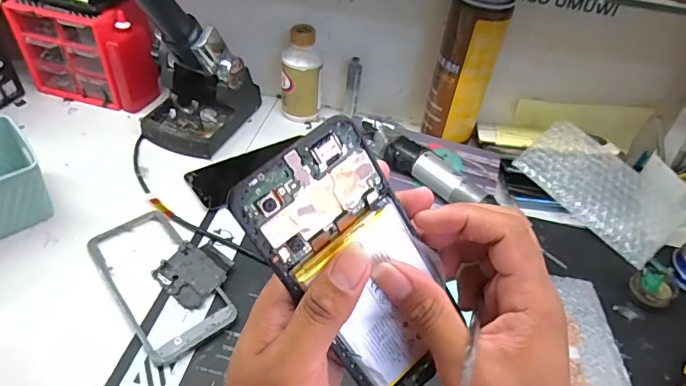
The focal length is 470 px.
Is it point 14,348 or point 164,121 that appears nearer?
point 14,348

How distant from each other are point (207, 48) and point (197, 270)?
0.810ft

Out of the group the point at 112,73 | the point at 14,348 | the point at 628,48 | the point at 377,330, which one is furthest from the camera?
the point at 112,73

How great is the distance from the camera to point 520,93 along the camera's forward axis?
0.58 metres

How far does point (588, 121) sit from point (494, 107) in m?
0.12

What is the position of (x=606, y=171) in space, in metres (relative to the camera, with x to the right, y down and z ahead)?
(0.294, -0.023, 0.520)

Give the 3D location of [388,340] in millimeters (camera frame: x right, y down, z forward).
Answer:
(25, 81, 256)

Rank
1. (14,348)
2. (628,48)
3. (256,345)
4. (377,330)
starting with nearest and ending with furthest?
1. (256,345)
2. (377,330)
3. (14,348)
4. (628,48)

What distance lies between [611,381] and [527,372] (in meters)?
0.23

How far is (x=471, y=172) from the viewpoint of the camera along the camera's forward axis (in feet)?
1.74

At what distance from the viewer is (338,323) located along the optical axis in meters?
0.22

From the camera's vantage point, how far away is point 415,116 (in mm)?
638

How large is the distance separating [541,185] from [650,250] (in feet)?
0.41

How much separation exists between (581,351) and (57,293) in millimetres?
501

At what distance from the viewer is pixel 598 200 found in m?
0.51

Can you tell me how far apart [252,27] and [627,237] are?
524mm

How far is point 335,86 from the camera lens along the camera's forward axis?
629 mm

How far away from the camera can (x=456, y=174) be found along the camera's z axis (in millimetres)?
475

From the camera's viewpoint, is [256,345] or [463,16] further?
[463,16]

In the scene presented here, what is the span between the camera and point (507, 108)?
1.945 feet

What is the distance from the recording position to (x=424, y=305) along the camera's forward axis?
0.759 feet

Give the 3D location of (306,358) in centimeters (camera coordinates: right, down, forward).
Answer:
(-1.6, 7.5, 21.0)

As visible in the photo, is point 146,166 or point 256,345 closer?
point 256,345
